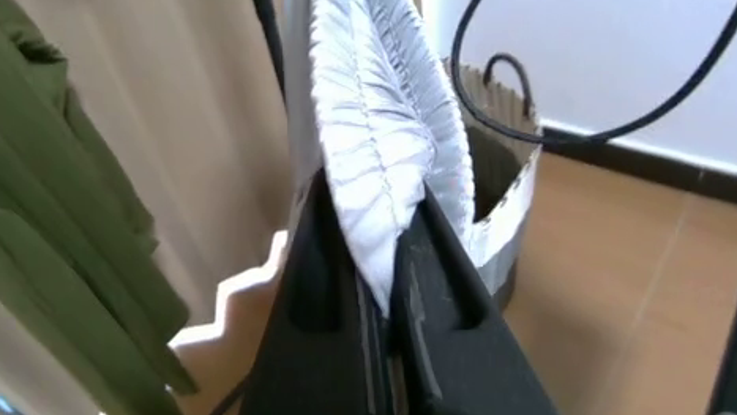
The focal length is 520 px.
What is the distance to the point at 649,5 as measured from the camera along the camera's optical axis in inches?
45.69

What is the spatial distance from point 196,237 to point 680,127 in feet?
3.830

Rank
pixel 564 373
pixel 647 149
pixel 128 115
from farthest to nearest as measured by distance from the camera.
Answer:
pixel 647 149 > pixel 564 373 > pixel 128 115

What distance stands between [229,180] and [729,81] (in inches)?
43.54

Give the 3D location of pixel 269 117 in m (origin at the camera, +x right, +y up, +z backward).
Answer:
(-0.205, 0.185, -1.023)

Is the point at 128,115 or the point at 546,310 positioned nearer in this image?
the point at 128,115

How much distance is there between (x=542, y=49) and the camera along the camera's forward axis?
1.342m

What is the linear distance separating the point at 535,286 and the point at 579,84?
558 millimetres

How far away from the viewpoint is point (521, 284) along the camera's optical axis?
1186 millimetres

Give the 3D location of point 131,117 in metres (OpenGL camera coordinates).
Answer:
(-0.376, 0.143, -0.775)

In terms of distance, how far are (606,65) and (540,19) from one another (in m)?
0.199

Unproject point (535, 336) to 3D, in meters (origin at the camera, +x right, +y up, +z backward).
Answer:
(0.342, -0.267, -1.088)

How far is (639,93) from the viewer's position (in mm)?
1303

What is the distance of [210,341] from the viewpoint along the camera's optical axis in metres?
1.107

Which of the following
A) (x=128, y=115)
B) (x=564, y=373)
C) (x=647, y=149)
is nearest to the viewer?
(x=128, y=115)

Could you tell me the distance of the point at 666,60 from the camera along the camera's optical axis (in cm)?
122.2

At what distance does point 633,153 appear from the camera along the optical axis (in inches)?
54.38

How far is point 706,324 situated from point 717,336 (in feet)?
0.095

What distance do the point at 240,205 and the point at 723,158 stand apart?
115.5 cm

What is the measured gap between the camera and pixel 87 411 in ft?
2.982

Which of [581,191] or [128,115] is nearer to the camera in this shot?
[128,115]

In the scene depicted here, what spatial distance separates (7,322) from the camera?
0.723 m
